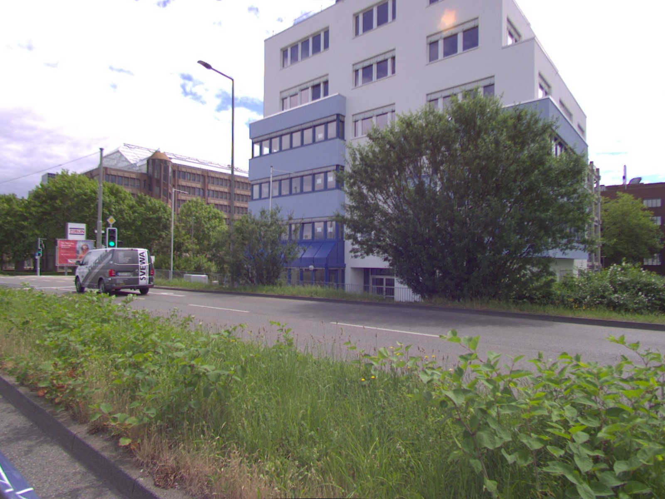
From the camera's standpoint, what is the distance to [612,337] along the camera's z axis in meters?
7.89

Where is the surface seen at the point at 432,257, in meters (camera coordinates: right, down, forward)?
(2.92, 0.23, 12.25)

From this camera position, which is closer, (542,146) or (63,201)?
(542,146)

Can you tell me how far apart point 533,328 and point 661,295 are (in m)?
8.43

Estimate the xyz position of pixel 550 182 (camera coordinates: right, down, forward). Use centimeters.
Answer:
(560, -168, 1085)

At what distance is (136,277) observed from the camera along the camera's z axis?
608 inches

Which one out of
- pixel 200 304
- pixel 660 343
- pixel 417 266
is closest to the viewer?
pixel 660 343

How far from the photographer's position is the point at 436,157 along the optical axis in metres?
12.0

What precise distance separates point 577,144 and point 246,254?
13611 mm

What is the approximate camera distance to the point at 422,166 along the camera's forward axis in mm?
13576

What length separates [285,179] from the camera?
33710mm

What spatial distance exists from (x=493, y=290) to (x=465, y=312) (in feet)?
4.84

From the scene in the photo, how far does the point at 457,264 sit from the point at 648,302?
21.6 ft

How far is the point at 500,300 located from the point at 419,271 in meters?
2.41

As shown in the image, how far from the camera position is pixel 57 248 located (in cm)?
6106

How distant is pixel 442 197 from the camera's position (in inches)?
539

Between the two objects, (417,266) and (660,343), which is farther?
(417,266)

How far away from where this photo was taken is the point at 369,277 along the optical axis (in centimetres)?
3139

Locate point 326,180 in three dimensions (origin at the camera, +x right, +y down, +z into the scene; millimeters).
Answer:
(-493, -5008, 31137)

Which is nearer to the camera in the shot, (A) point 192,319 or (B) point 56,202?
(A) point 192,319

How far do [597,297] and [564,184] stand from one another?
212 inches

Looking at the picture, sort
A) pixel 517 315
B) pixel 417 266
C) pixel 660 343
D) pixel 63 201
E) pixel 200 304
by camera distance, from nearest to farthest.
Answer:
pixel 660 343, pixel 517 315, pixel 417 266, pixel 200 304, pixel 63 201

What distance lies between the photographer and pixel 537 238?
11782 mm
